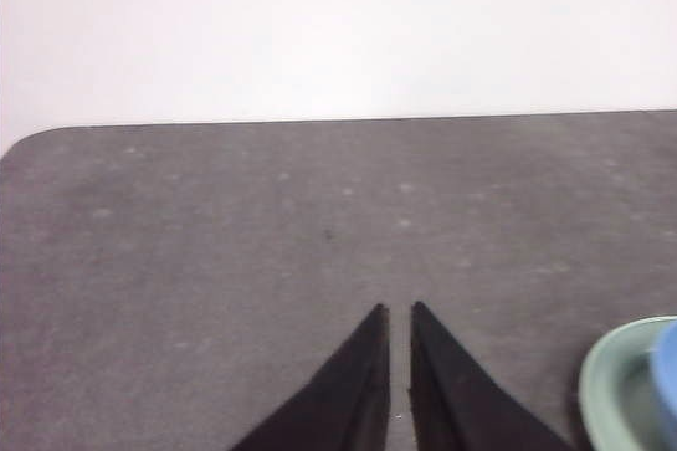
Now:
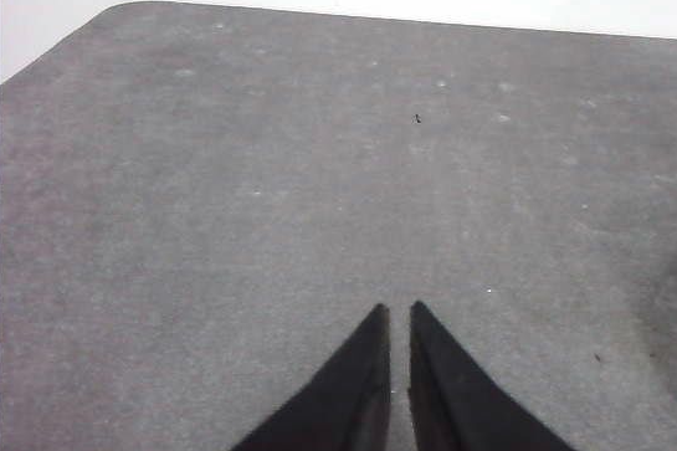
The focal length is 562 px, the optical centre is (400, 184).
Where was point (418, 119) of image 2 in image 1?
[328, 236]
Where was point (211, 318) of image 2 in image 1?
out of view
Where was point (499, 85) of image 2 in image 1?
[400, 185]
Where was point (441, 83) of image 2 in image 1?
[348, 191]
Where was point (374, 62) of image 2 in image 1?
[284, 175]
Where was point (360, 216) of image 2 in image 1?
[282, 355]
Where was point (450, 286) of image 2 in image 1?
hidden
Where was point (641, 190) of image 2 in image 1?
[524, 286]
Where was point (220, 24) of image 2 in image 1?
[131, 148]
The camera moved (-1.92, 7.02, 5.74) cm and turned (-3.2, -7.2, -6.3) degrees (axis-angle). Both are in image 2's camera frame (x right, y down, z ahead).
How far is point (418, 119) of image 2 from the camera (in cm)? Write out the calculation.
Match in image 1: (328, 236)
Lens distortion: small
Corrected for the turn = (328, 236) rotated by (3.2, 7.2, 6.3) degrees = (396, 200)
Disparity in y = 200 - 119 = 81 px
Pixels from centre = 200 - 184 = 16 px
Depth = (focal length · move down - pixels from centre · move ahead) / disparity = (562 · 7.02 - 16 · 5.74) / 81 = (3945.24 - 91.84) / 81 = 3853.4 / 81 = 47.6 cm
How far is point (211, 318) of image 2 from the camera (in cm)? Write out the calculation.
Match in image 1: out of view, so can't triangulate
Estimated depth ≈ 27.2 cm
